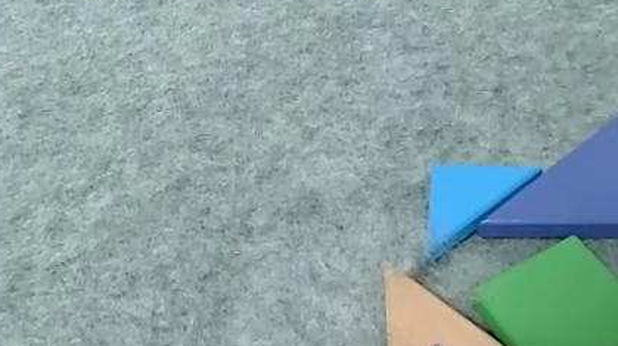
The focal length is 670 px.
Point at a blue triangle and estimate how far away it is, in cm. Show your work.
Pixel: (592, 195)
Edges: (552, 166), (607, 237)
Size in pixels = sqrt((607 - 552)^2 + (237 - 166)^2) = 90 px
Actual size: about 2.6 cm
Depth = focal length * actual size / size in pixels = 670 * 2.6 / 90 = 19.4 cm
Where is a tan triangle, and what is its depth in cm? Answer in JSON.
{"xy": [421, 320], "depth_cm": 17.8}
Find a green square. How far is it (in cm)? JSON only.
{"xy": [556, 308], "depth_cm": 17.1}
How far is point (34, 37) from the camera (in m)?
0.253
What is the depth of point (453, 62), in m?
0.230
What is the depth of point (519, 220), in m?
0.191
